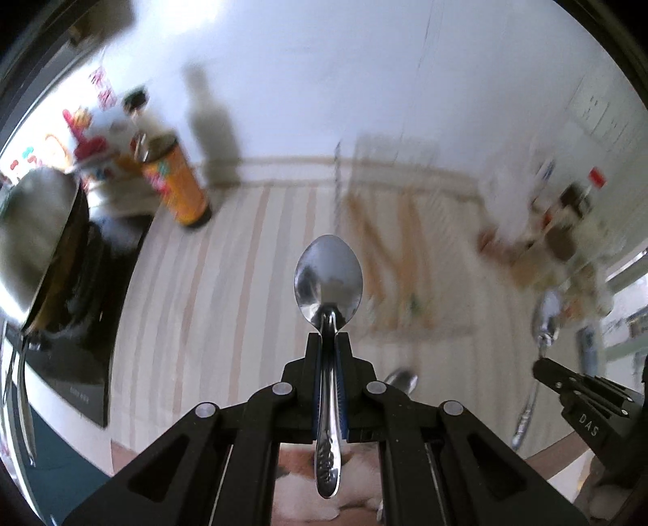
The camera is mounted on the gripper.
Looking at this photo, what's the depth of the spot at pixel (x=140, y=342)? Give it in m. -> The camera is 0.299 m from the spot at pixel (x=140, y=342).
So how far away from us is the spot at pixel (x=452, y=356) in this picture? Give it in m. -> It's roughly 0.305 m from the lens.
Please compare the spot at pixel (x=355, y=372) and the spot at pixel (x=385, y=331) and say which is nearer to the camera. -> The spot at pixel (x=355, y=372), by the look of it.
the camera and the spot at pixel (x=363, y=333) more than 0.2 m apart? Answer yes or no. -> Yes.
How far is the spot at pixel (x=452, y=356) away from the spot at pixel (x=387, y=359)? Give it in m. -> It comes to 0.099 m.
